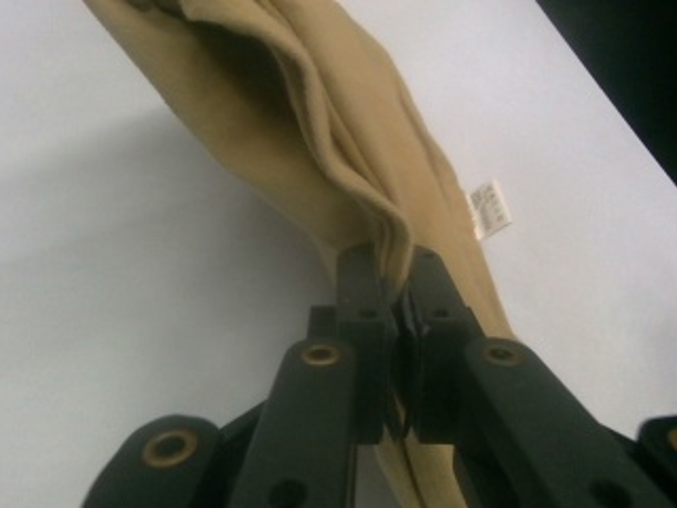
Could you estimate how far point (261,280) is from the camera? I'd say 0.172 meters.
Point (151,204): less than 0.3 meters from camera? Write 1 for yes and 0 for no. 1
